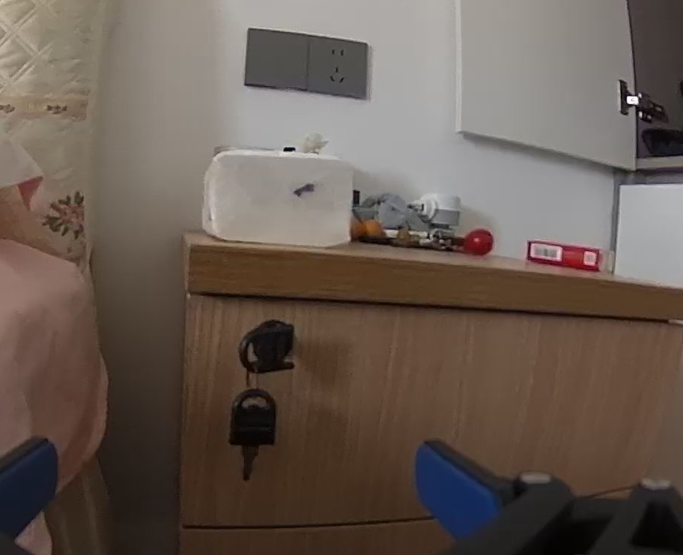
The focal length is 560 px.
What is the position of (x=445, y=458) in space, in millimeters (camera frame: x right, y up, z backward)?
(24, -40, -119)

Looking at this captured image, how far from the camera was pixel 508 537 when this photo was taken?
0.076 meters

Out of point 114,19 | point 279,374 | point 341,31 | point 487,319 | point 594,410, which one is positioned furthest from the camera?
point 341,31

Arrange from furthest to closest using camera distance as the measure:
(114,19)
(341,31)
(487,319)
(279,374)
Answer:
(341,31), (114,19), (487,319), (279,374)

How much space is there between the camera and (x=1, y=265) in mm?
367

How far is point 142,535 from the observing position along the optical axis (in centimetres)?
75.4

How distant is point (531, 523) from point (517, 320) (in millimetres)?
282

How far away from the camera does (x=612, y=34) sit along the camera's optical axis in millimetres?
839

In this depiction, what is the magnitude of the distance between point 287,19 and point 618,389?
63.6 cm

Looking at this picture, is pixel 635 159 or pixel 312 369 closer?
pixel 312 369

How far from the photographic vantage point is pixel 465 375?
1.126 feet

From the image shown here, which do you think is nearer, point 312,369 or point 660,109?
point 312,369

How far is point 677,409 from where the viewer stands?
71.5cm

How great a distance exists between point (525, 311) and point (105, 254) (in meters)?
0.565

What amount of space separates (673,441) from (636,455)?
41.9 centimetres

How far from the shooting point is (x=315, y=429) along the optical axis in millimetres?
319

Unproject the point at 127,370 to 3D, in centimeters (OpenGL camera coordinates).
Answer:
(-29.7, -12.9, -72.5)

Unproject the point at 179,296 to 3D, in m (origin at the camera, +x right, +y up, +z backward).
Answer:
(-0.220, -0.025, -0.733)

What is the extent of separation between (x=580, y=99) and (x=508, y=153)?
17.1 cm

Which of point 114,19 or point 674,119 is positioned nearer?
point 114,19

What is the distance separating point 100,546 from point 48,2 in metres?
0.637

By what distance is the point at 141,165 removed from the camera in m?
0.703

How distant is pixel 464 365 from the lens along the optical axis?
34.2cm
